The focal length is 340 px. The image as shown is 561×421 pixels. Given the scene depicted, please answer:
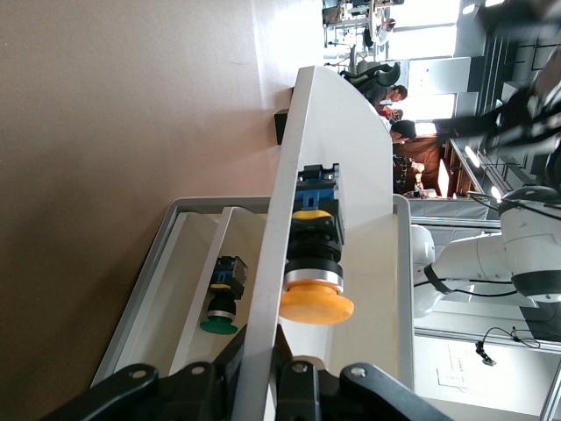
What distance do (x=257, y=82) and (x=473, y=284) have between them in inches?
23.93

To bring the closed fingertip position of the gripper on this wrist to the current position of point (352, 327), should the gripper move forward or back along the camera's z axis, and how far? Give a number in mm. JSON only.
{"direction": "forward", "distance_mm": 142}

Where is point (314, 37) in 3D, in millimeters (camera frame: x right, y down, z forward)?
(113, -648, 1236)

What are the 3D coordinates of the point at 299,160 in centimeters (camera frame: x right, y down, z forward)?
(0.9, -3.0, 18.5)

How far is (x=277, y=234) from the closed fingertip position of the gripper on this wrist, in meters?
0.053

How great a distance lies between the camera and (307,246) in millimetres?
172

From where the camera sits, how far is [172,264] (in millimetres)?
391

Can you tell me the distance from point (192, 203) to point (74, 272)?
15.7 centimetres

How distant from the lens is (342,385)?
4.29 inches

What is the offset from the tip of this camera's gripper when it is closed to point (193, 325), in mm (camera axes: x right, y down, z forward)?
(-76, 45, 161)

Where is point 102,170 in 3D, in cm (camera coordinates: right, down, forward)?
(-17.5, -4.3, 32.9)

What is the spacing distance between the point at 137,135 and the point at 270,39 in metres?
0.533

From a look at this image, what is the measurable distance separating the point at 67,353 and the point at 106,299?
5.8 centimetres

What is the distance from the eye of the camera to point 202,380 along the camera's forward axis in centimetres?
11.0

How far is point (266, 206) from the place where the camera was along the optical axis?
1.308 ft

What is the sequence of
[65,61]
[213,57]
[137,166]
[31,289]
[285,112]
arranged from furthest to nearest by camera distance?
[285,112] → [213,57] → [137,166] → [65,61] → [31,289]

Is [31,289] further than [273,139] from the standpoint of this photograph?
No

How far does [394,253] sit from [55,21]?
36.1cm

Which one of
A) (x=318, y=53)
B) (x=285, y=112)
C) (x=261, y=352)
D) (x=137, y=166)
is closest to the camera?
(x=261, y=352)

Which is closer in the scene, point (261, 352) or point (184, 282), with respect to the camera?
point (261, 352)

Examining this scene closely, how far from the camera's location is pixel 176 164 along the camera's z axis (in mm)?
445

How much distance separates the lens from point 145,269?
0.383m

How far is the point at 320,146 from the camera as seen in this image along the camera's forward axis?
26.3 cm

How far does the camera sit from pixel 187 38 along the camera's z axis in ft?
1.501

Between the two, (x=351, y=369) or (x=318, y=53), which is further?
(x=318, y=53)

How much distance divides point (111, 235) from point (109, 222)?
14 mm

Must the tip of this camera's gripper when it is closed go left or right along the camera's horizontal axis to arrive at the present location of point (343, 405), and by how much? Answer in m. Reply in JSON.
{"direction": "right", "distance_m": 0.029}
